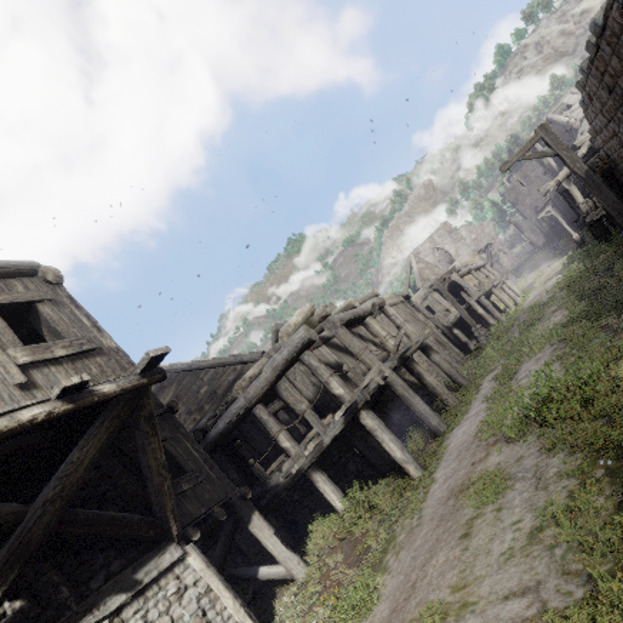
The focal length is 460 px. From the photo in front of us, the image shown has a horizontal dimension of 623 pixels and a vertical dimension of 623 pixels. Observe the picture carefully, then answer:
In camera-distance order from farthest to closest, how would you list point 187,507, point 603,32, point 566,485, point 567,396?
point 603,32 → point 187,507 → point 567,396 → point 566,485

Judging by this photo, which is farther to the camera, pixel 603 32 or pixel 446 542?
pixel 603 32

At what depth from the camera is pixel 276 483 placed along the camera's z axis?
12.5 m

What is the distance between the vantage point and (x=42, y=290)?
28.7 feet

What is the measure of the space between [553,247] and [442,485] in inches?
2198

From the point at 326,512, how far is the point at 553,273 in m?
30.8

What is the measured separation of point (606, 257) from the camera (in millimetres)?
18525

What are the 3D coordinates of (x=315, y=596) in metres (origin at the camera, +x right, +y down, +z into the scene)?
(0.08, 5.96, 8.89)

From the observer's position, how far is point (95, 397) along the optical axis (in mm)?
7585

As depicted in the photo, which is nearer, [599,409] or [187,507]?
[599,409]

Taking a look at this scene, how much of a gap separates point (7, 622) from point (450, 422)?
9.88 m

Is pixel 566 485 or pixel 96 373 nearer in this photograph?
pixel 566 485

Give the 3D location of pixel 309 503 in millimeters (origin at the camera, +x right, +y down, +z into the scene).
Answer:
(-42, 6708, 15171)

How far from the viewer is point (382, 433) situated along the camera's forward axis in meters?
11.1

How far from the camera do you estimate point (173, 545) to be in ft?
28.7

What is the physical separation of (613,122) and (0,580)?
705 inches

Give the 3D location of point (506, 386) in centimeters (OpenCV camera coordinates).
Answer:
(495, 193, 1101)

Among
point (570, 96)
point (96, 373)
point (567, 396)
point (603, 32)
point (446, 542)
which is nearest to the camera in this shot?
point (446, 542)

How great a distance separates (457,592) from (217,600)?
552 centimetres

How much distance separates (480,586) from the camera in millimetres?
4716

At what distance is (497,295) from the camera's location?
35380 millimetres

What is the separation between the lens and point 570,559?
3.99 meters

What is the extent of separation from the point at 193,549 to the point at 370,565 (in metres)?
3.62
